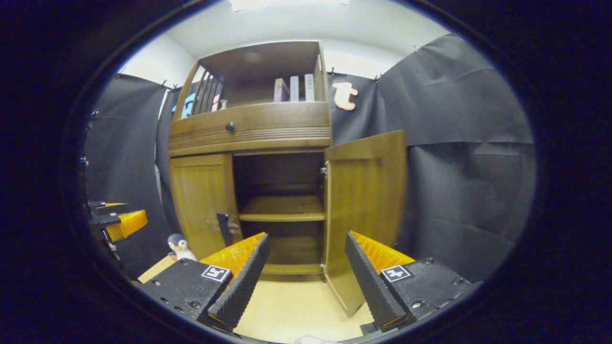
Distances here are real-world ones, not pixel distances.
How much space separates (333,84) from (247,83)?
1.615ft

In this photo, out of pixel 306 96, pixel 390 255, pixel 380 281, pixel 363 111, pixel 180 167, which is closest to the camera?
pixel 380 281

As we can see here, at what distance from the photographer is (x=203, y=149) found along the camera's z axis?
32.1 cm

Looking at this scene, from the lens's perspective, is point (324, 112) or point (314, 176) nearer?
point (324, 112)

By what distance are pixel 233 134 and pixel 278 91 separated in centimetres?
34.3

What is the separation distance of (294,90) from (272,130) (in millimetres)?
324

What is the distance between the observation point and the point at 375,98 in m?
0.788

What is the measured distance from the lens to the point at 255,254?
100mm

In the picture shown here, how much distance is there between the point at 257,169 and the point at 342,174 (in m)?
0.444

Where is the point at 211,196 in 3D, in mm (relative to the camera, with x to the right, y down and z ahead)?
(-218, 54, 297)

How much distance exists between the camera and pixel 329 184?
1.072 ft

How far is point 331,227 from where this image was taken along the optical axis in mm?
327

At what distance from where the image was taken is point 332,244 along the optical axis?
32.4 centimetres

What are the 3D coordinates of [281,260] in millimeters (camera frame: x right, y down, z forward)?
(-94, 364, 494)

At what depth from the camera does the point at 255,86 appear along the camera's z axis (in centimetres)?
59.0

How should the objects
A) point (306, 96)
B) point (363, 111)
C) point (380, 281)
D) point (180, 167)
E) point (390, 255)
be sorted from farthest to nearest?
point (363, 111) → point (306, 96) → point (180, 167) → point (390, 255) → point (380, 281)

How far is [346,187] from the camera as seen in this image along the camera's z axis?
9.83 inches

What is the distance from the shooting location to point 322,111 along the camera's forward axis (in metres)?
0.321

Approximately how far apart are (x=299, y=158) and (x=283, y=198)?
0.202m

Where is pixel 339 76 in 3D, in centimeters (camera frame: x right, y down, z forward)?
(20.6, -71.5, 75.7)

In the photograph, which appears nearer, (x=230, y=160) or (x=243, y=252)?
(x=243, y=252)

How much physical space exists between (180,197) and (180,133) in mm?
208

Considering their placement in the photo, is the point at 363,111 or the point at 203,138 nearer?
the point at 203,138
